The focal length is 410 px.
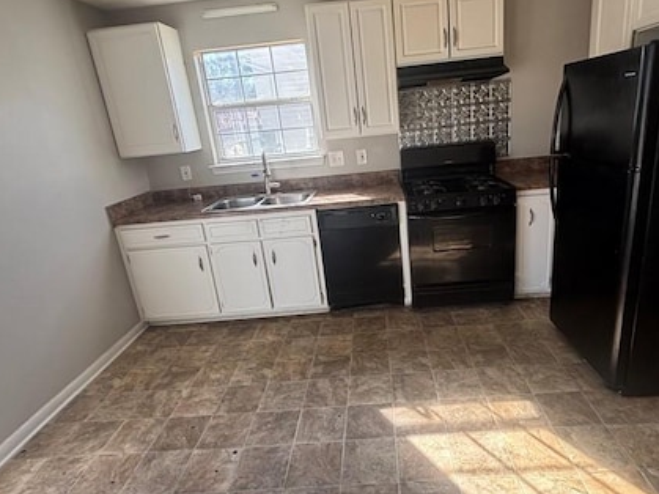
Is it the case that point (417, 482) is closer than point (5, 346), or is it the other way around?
point (417, 482)

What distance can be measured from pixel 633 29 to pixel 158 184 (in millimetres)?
3523

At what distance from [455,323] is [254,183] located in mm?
1950

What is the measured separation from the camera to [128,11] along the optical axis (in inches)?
128

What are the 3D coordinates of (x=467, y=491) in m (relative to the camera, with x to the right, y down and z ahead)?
(0.55, 0.95, 1.55)

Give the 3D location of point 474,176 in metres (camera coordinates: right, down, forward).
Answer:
(1.15, -0.55, 3.09)

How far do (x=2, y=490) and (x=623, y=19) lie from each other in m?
3.97

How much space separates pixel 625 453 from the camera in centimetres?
159

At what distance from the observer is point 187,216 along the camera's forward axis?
3017mm

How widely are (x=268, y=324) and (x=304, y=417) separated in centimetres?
110

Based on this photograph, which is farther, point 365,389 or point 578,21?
point 578,21

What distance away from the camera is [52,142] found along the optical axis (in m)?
2.60

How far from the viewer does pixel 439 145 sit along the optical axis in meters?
3.13

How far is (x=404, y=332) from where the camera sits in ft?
8.98

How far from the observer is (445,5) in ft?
8.69

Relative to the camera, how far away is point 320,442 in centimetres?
192

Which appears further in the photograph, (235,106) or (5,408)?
(235,106)

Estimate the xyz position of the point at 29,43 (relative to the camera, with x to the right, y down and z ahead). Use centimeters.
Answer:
(-170, -117, 249)

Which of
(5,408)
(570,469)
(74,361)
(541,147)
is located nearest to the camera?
(570,469)

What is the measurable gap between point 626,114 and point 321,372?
2030 mm

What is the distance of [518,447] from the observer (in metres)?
1.71

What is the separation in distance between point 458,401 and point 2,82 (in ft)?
9.51

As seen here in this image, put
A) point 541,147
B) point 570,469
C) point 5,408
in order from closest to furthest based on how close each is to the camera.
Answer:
point 570,469
point 5,408
point 541,147
